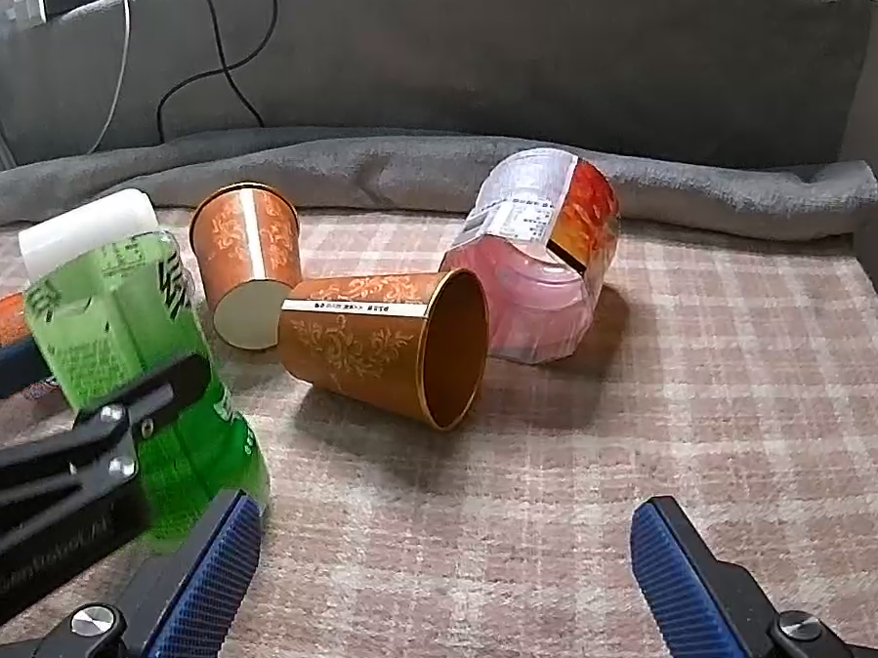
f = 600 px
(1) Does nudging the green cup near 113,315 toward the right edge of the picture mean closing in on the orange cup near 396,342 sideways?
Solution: yes
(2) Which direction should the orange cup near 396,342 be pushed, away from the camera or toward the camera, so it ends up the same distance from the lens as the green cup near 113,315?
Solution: toward the camera
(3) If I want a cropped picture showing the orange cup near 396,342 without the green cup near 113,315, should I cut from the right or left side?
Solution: left
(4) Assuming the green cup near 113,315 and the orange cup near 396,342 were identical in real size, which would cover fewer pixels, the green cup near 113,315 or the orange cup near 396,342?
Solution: the orange cup
